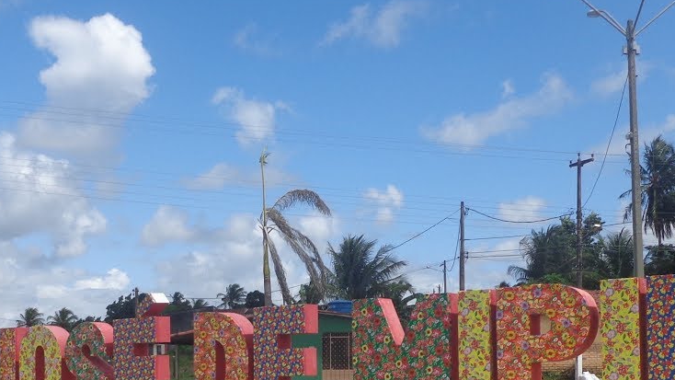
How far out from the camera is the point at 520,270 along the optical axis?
6636cm

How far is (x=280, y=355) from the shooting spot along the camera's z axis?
25010 millimetres

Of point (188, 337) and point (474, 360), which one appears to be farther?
point (188, 337)

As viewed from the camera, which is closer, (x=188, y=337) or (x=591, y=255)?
(x=188, y=337)

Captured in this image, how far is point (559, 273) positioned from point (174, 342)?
979 inches

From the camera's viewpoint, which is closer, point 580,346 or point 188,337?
point 580,346

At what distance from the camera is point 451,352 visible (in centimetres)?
2299

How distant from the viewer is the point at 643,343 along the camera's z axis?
67.7ft

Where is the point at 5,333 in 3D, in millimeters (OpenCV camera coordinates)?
(-9576, 4147, 31313)

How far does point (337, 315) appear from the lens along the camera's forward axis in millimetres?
50713

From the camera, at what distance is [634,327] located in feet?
67.8

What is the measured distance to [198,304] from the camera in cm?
7916

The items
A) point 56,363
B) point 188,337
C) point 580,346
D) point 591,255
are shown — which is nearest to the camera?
point 580,346

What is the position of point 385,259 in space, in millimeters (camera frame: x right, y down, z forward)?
(2801, 4061, 62909)

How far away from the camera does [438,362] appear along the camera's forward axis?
907 inches

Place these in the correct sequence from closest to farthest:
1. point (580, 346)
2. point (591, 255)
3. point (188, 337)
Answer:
point (580, 346) → point (188, 337) → point (591, 255)

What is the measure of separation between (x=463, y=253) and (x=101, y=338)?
29216 millimetres

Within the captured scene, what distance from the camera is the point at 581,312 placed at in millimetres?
20962

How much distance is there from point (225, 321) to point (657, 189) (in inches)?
1532

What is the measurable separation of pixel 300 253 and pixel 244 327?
14.0 m

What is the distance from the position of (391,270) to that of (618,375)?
42.5 m

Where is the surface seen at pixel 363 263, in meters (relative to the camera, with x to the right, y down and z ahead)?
(1.52, 4.28, 62.97)

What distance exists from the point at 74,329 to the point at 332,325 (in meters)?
25.7
